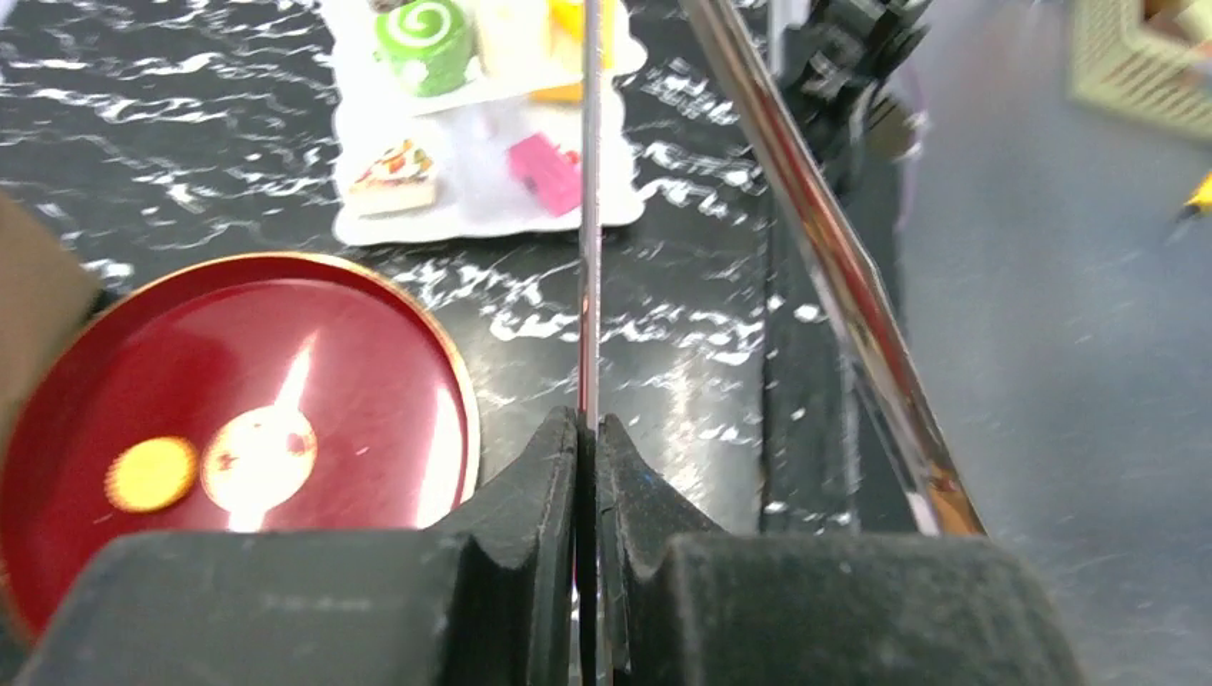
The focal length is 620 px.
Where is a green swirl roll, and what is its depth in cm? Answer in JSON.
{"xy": [422, 32], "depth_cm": 37.7}
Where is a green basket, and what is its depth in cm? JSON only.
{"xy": [1129, 63], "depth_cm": 59.8}
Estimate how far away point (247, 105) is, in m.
0.540
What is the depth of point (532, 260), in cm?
51.2
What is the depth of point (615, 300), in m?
0.506
